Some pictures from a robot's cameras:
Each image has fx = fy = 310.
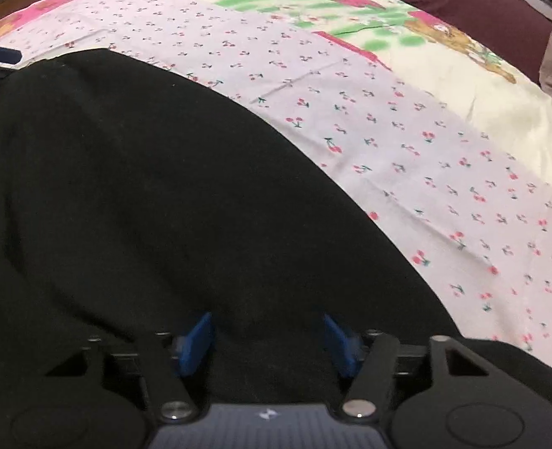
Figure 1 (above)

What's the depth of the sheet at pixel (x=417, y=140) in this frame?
11 in
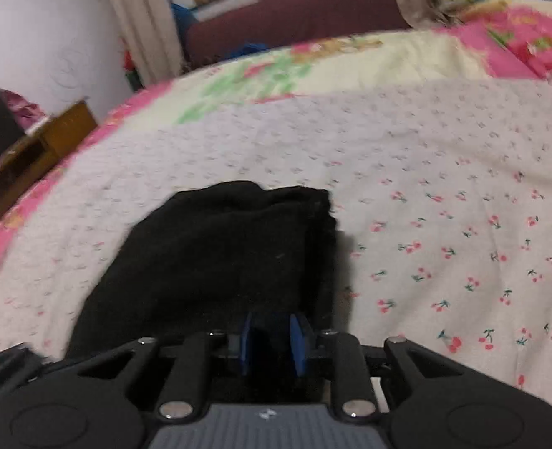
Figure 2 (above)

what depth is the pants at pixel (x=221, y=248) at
8 in
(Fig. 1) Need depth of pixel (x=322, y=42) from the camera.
14 in
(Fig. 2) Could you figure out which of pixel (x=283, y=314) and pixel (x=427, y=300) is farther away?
pixel (x=427, y=300)
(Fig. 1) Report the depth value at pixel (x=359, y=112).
11 in
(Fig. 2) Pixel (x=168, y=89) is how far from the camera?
46 in
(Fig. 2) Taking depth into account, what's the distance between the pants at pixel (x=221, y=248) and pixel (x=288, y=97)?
19 in
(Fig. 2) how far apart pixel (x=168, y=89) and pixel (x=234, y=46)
43 in
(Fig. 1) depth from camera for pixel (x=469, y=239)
8 in
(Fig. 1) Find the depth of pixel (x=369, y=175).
9 in
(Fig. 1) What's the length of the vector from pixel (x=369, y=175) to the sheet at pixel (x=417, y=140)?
3 in
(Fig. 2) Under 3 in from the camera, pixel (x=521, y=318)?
no
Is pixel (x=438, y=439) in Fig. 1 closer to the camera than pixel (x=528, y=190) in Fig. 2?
yes
